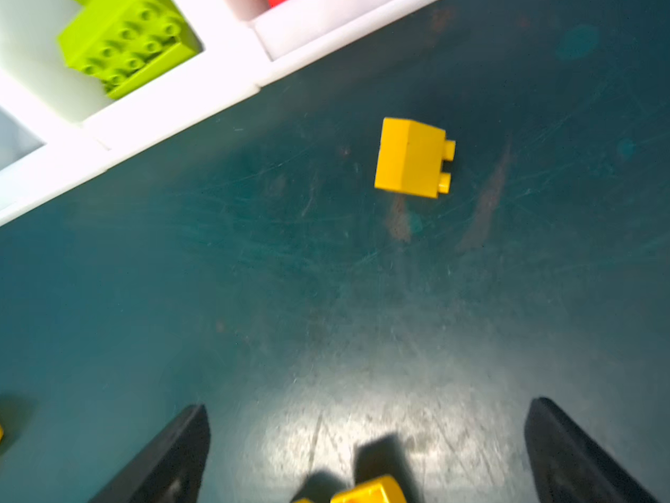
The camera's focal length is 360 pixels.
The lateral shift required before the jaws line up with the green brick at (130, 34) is 13.2 centimeters to the left.
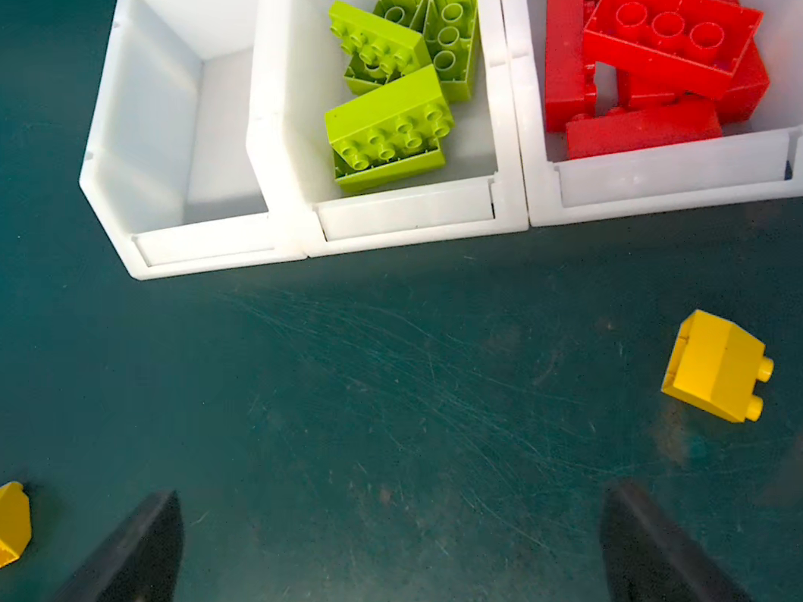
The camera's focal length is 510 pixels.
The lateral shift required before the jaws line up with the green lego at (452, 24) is 4.5 centimeters to the right.
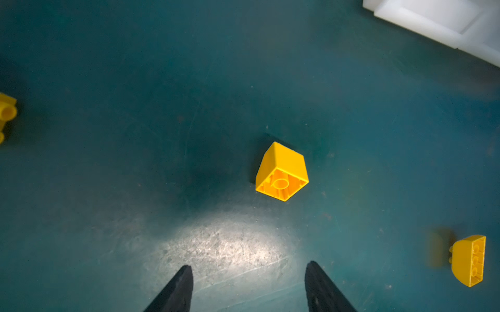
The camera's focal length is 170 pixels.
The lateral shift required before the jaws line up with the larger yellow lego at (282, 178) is 2.8 centimeters to the right.
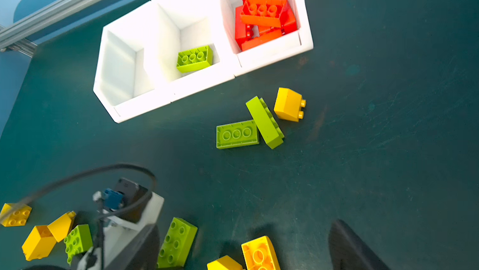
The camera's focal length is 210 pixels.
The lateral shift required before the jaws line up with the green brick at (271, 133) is 4.3 centimeters to the right.
